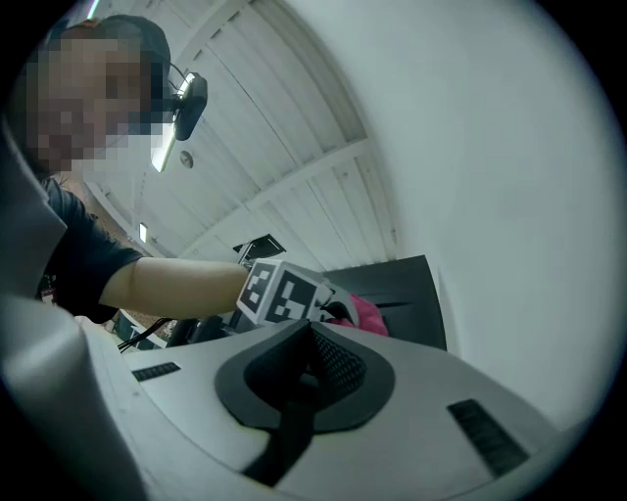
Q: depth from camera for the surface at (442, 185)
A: Approximately 20.6 cm.
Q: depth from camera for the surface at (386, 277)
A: Approximately 31.8 cm.
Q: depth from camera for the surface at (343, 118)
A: Approximately 99.6 cm.
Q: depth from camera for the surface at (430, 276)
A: Approximately 26.4 cm.
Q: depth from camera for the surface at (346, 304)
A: Approximately 22.0 cm.
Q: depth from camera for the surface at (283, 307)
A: Approximately 13.3 cm.
